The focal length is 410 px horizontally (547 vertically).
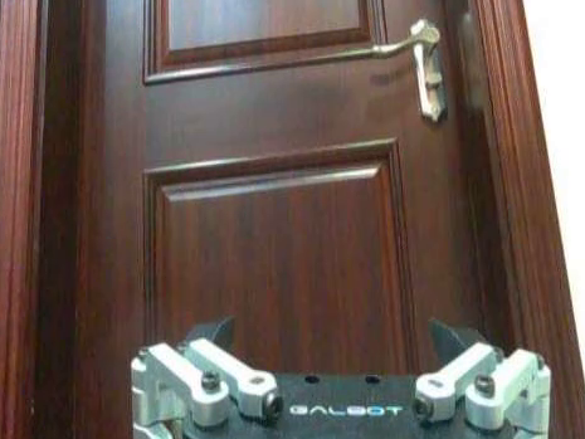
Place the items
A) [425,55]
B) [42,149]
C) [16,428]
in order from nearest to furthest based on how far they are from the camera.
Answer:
[16,428]
[42,149]
[425,55]

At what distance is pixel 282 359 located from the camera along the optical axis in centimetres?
69.0

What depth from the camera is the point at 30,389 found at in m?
0.608

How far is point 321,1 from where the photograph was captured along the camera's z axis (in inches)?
30.10

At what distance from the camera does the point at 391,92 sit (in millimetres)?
728

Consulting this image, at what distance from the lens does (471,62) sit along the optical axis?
0.652m

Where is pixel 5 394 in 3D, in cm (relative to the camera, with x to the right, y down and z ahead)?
(-39.2, 17.9, 59.0)

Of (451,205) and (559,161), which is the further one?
(451,205)

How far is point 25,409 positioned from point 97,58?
18.15 inches

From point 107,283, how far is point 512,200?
25.83 inches

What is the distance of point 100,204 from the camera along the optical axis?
0.737m

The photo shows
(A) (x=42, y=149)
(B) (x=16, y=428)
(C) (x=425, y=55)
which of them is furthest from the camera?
(C) (x=425, y=55)

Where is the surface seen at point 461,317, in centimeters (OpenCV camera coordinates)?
(28.0, 12.1, 67.1)

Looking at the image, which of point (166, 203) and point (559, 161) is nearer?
point (559, 161)

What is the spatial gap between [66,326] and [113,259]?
0.341ft

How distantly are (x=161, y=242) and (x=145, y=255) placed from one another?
0.032m

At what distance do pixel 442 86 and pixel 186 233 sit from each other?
490 millimetres

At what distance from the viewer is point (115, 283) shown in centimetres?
71.8

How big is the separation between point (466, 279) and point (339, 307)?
216 millimetres

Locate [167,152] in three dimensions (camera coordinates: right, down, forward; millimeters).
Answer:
(-221, -90, 743)

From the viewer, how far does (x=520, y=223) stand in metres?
0.570

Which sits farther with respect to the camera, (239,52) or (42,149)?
(239,52)

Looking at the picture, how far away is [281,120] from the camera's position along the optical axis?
29.02 inches
